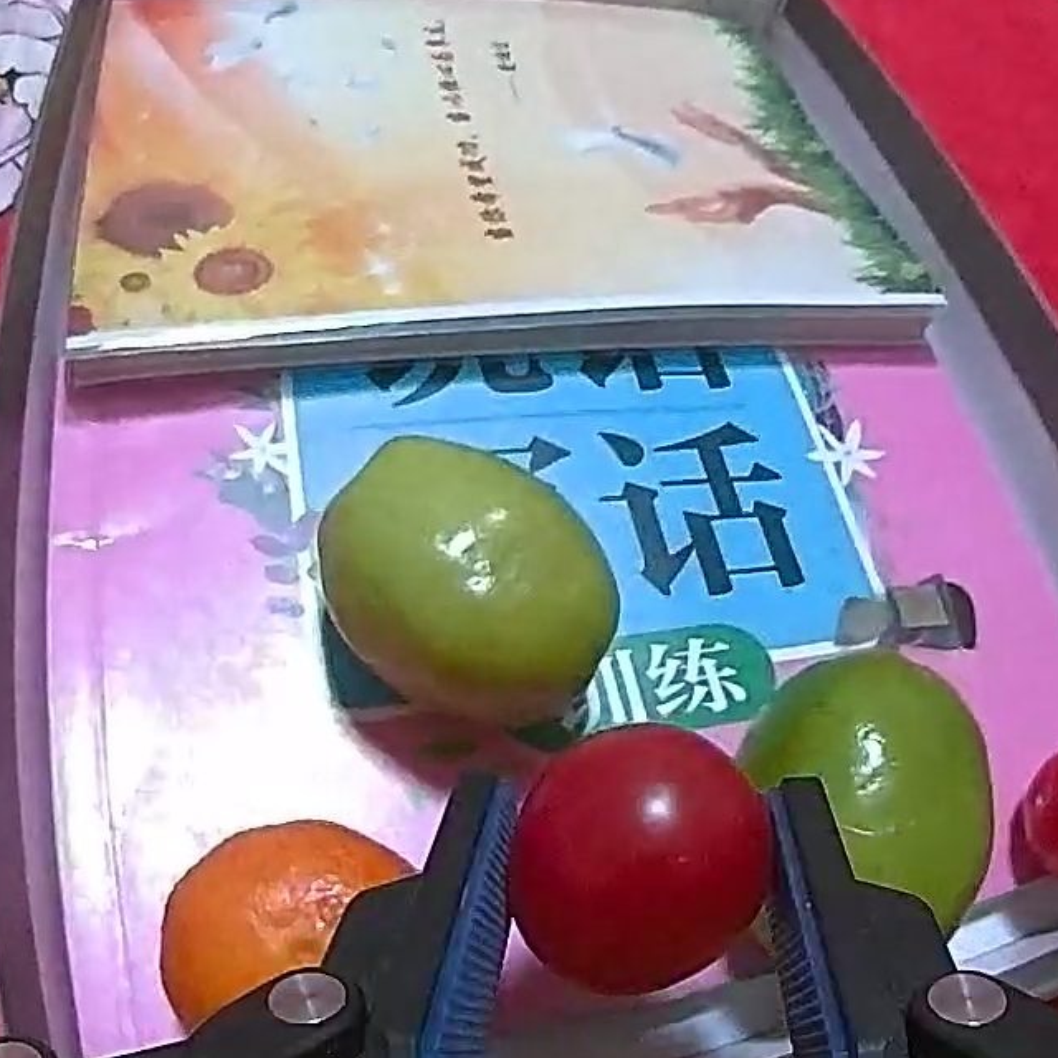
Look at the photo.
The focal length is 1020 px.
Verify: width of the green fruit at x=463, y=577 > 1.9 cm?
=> Yes.
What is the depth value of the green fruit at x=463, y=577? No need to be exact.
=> I'd estimate 15 cm.
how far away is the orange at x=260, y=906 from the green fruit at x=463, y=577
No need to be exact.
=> I get 6 cm.
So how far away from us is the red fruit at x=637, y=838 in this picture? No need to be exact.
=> Roughly 10 cm.
